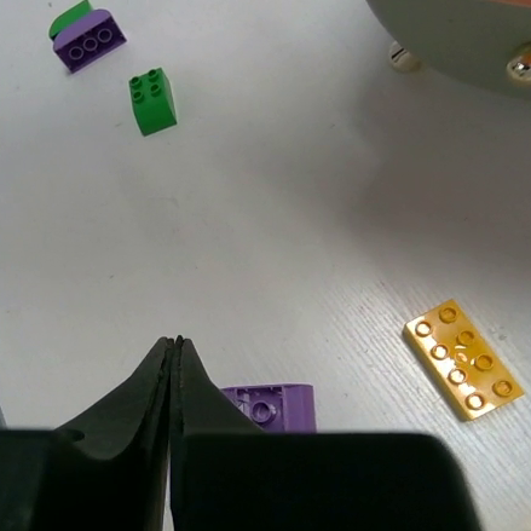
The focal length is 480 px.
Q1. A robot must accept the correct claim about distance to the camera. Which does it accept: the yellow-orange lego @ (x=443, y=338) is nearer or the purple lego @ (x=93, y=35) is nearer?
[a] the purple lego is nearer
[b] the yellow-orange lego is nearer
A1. b

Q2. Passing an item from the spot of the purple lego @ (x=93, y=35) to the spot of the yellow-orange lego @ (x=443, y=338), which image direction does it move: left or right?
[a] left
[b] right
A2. b

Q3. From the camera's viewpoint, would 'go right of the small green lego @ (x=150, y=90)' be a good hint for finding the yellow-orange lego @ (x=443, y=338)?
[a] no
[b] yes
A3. b

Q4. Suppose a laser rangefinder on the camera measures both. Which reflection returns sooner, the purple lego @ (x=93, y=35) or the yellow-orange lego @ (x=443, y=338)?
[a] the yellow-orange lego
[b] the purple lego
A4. a

